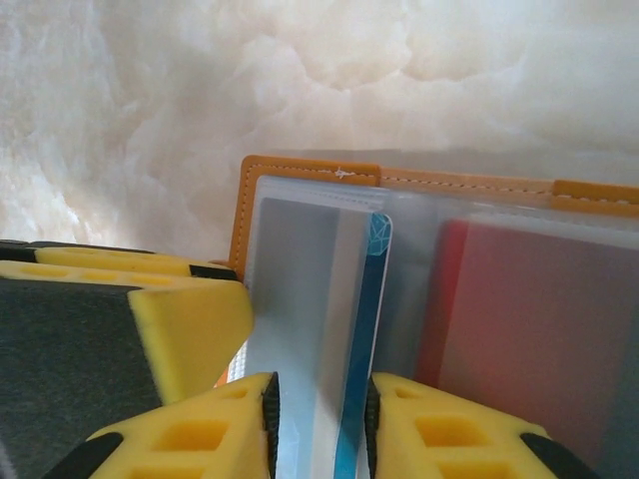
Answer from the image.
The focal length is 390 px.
Which of the reddish card at <539, 338> and the spot at <388, 318> is the camera farther from? Use a full sentence.
Given the reddish card at <539, 338> and the spot at <388, 318>, the farther one from the lens is the spot at <388, 318>.
Which is nearest the camera out of the blue-edged card at <361, 350> and the spot at <254, 432>? Use a full sentence.
Of the blue-edged card at <361, 350> and the spot at <254, 432>, the camera is closer to the spot at <254, 432>.
Is it more than 6 centimetres from the camera to the spot at <224, 274>? Yes or no?
yes
What's the distance from my viewpoint to the spot at <41, 47>? Round it. Use a full sentence.
The spot at <41, 47> is at a depth of 25 centimetres.
Would the spot at <247, 289> be more than 30 centimetres from the camera in this shot? Yes or no?
no
I want to know how far the spot at <244, 110> is from the camera. Round it. Use a full sentence.
The distance between the lens and the spot at <244, 110> is 14 centimetres.
What distance is the spot at <460, 211> from the camera at? Round it. Use a full sentence.
The camera is separated from the spot at <460, 211> by 9 centimetres.
